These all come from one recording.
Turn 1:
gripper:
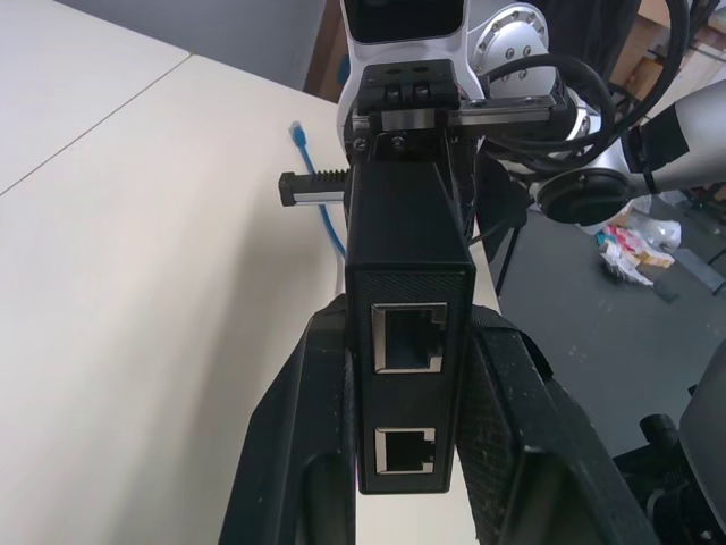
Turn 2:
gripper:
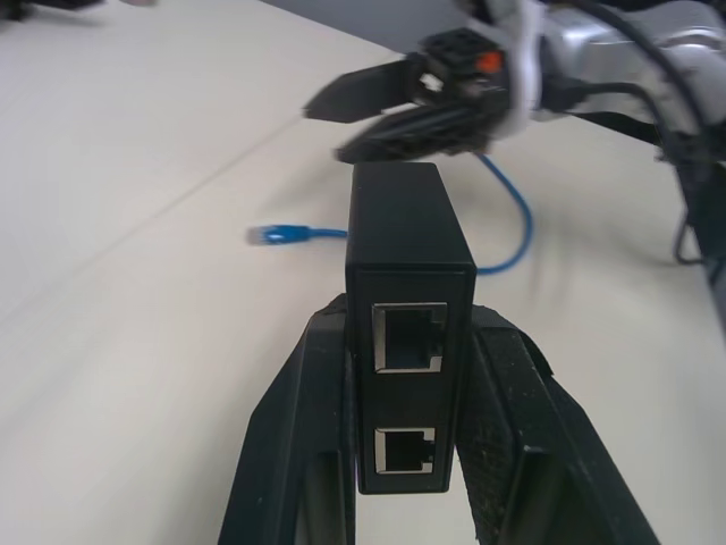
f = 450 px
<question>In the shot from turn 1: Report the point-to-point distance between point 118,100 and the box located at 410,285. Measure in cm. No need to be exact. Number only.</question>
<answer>46</answer>
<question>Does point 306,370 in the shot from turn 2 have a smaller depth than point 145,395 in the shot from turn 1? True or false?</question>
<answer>True.</answer>
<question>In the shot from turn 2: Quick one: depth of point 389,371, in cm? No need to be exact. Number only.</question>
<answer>8</answer>
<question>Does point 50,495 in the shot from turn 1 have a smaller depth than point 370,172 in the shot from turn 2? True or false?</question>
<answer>False.</answer>
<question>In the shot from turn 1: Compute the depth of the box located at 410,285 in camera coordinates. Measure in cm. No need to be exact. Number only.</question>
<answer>7</answer>
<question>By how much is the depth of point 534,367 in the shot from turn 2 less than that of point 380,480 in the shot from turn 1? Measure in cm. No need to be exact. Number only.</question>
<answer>2</answer>
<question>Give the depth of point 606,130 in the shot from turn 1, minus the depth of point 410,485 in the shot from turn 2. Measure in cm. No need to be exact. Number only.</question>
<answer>11</answer>
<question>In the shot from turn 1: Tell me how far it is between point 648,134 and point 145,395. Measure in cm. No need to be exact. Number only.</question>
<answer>37</answer>
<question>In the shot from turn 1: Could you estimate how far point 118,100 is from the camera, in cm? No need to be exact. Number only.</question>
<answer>43</answer>
